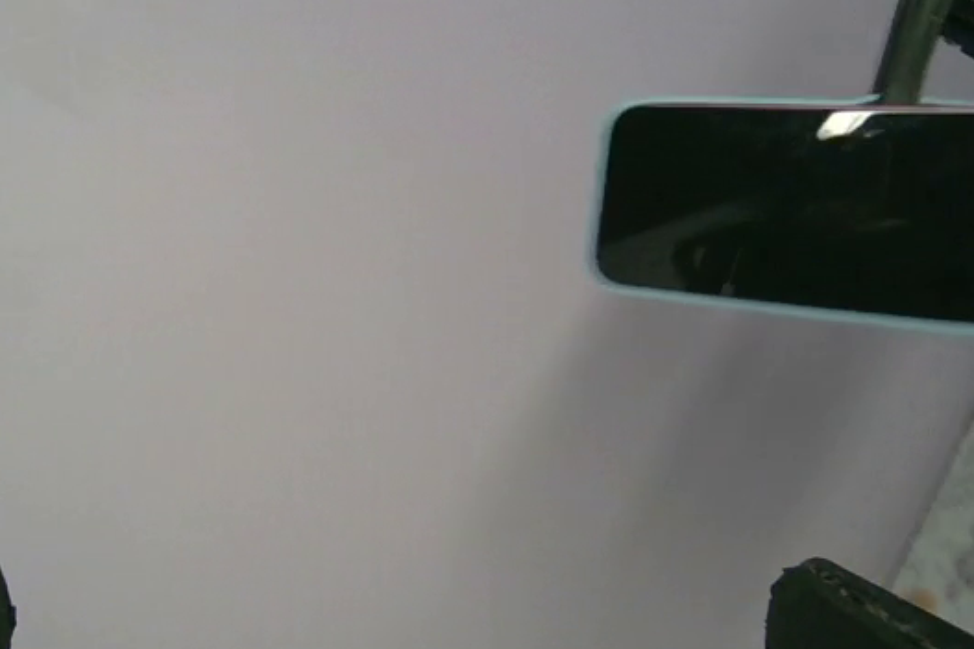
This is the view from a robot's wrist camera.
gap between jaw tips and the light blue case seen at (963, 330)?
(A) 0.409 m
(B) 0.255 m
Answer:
(B)
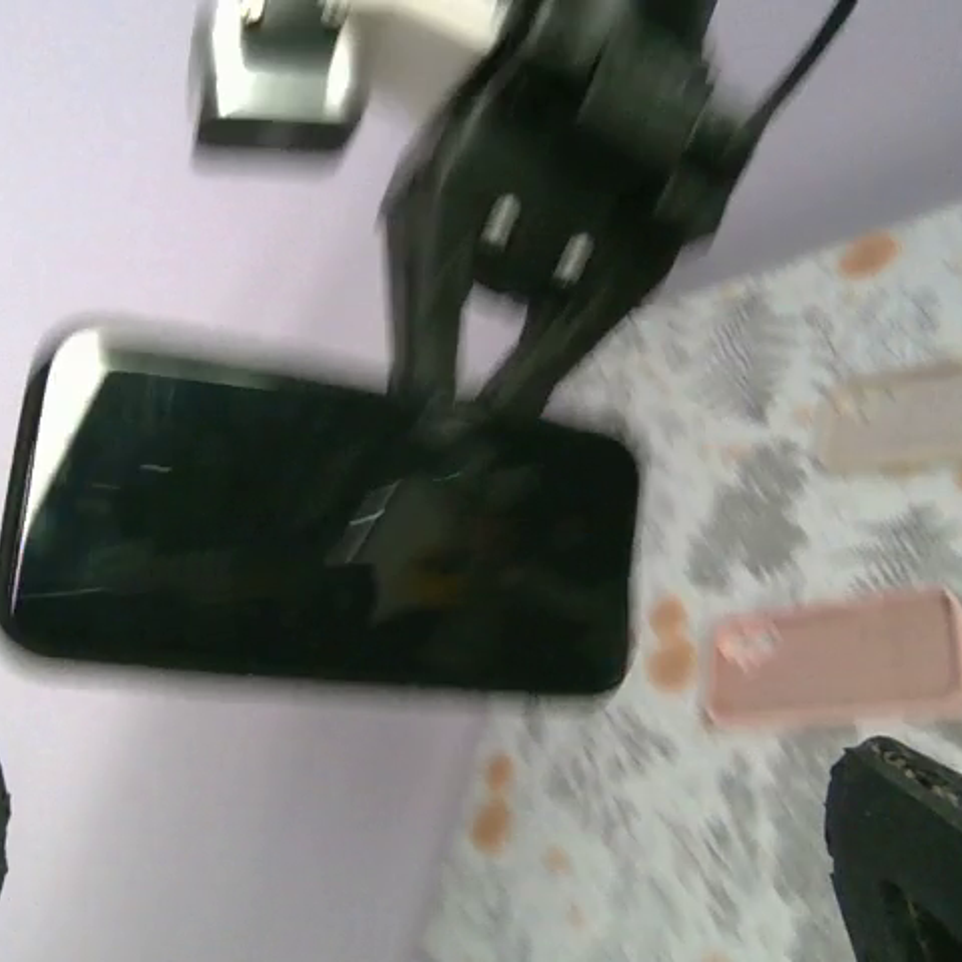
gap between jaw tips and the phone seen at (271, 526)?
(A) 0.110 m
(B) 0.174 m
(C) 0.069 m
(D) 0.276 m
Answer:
(A)
